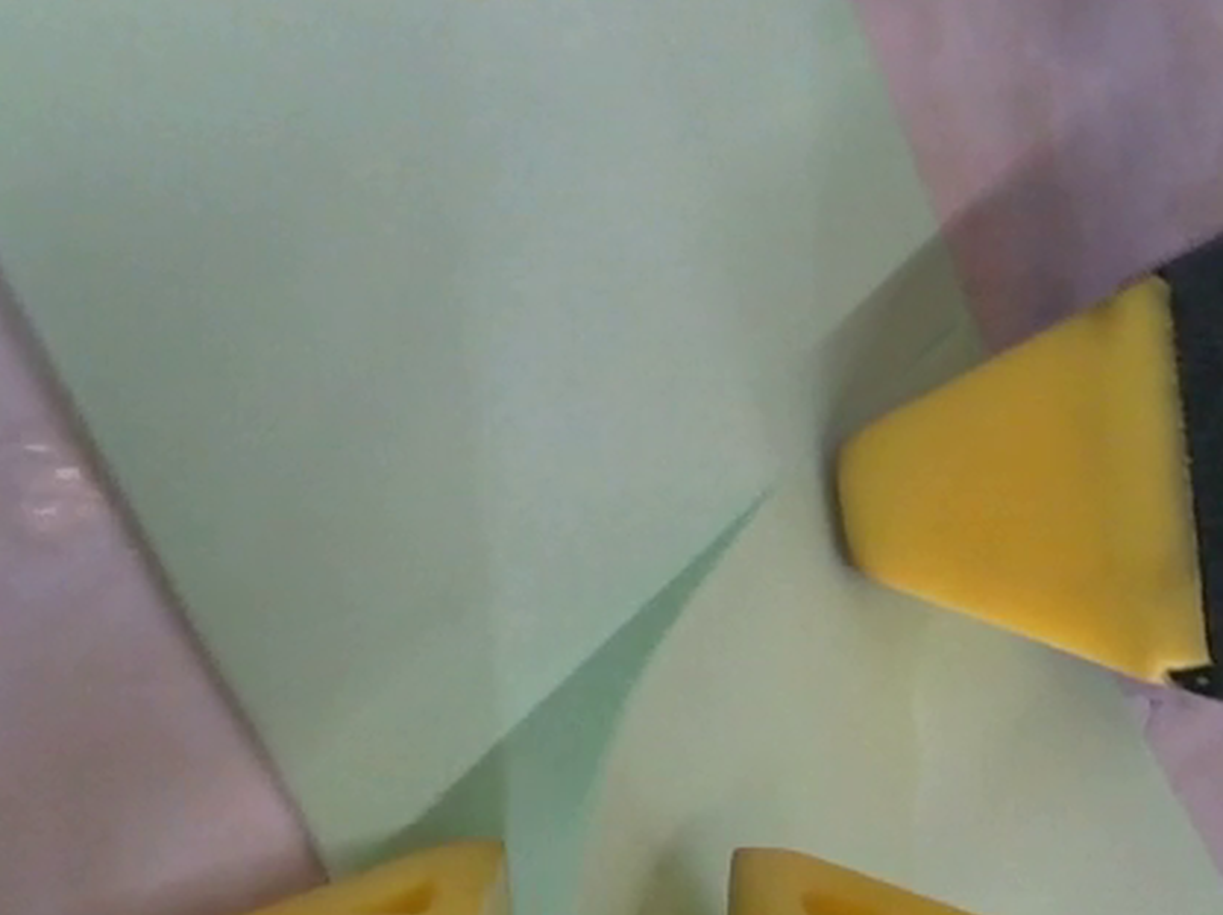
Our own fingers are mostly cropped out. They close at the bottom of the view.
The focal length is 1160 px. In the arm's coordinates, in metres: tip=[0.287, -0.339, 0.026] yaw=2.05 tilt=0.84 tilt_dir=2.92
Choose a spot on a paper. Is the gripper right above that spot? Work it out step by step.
Paper: at (417, 136)
Where the gripper would land: (551, 882)
Error right in the image: about -0.016 m
Error up in the image: about 0.064 m
Image right, in the arm's axes = (cos(yaw), sin(yaw)) = (cos(2.05), sin(2.05)) = (-0.461, 0.887)
Image up, in the arm's axes = (-sin(yaw), cos(yaw)) = (-0.887, -0.461)
Move = error right * image right + error up * image up = -0.016 * (-0.461, 0.887) + 0.064 * (-0.887, -0.461) = (-0.049, -0.044) m
Target = tip + move = (0.287, -0.339) + (-0.049, -0.044) = (0.238, -0.383) m
Distance to move = sqrt((-0.049)^2 + (-0.044)^2) = 0.066 m
Lined up (within 0.02 m)? 0.066 >= 0.02, so no
